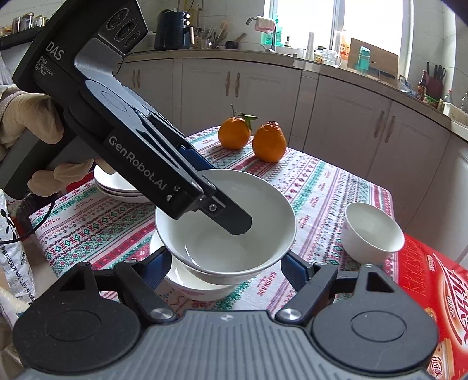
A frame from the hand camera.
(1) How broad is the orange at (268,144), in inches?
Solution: Approx. 3.1 inches.
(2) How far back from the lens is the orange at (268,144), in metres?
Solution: Approx. 0.467 metres.
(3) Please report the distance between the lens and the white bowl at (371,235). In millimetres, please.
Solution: Approx. 300 millimetres.
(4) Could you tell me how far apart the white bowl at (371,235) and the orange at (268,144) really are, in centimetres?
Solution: Approx. 28.7 centimetres.
